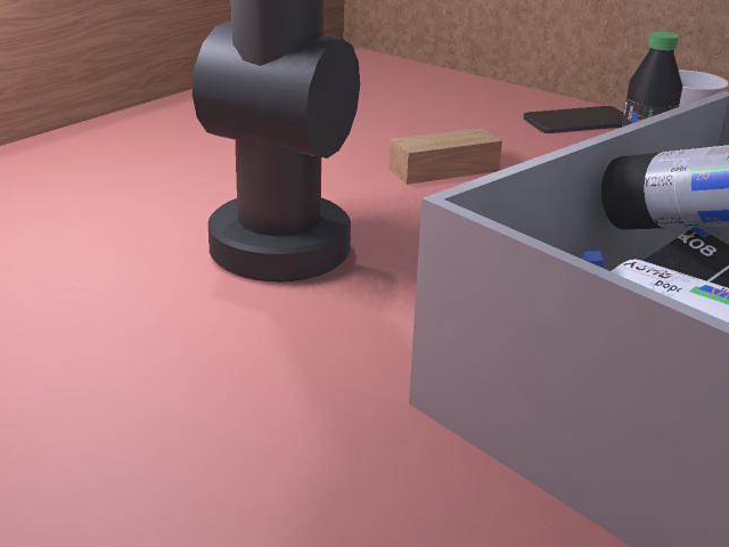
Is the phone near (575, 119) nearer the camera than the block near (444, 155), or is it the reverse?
The block.
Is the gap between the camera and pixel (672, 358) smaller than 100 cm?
Yes.
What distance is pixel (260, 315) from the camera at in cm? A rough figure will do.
Approx. 84 cm.
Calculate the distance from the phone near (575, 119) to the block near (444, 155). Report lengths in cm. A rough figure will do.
Approx. 29 cm.
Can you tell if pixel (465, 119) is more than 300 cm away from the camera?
No.
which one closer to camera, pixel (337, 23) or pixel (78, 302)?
Pixel (78, 302).
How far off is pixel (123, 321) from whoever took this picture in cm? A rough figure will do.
Approx. 83 cm.
